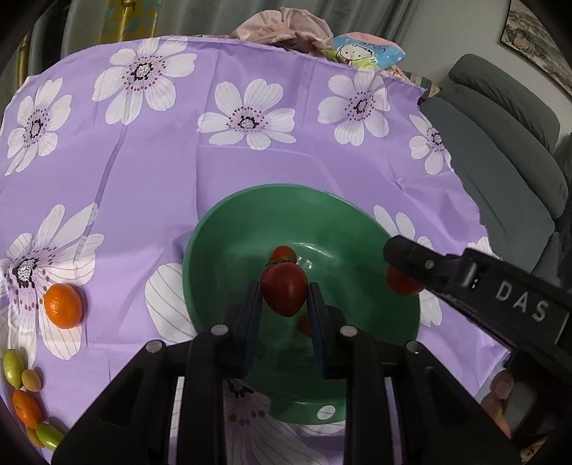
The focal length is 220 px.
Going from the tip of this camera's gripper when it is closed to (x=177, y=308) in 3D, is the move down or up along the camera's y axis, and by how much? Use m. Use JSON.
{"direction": "down", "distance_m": 0.027}

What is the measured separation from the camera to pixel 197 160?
32.3 cm

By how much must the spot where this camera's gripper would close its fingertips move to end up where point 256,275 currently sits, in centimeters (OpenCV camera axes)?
(-3.0, 0.8, 8.9)

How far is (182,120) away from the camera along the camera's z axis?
0.391m

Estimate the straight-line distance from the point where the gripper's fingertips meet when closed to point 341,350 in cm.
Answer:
6.3

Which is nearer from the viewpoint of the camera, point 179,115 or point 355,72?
point 179,115

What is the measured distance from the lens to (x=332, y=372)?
6.5cm

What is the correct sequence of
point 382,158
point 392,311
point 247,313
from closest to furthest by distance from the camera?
1. point 247,313
2. point 392,311
3. point 382,158

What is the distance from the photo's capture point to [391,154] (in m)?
0.553

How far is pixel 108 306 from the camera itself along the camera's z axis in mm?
151

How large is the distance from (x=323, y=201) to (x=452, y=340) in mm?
302

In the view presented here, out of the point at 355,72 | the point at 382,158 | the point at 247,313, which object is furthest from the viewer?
the point at 382,158

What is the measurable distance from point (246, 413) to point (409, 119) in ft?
2.437

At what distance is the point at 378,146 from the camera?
55.7 centimetres

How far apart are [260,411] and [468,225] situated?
1.892 ft

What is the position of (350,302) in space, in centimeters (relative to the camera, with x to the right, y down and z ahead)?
(7.1, 7.6, 23.1)

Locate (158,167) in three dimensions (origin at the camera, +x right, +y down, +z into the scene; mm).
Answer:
(-203, -105, 292)

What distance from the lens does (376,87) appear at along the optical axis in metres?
0.463

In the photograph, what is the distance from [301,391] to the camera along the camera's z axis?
0.107 m

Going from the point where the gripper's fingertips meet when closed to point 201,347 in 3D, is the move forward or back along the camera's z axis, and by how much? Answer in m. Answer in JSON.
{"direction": "back", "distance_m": 0.065}

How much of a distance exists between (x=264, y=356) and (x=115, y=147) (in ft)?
1.406

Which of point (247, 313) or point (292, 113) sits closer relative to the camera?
point (247, 313)

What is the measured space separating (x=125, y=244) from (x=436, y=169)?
708 millimetres

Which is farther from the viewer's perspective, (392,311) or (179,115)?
(179,115)

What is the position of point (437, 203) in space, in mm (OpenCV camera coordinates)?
(393, -79, 471)

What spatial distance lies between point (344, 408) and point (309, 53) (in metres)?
0.663

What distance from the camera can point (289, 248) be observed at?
0.785 feet
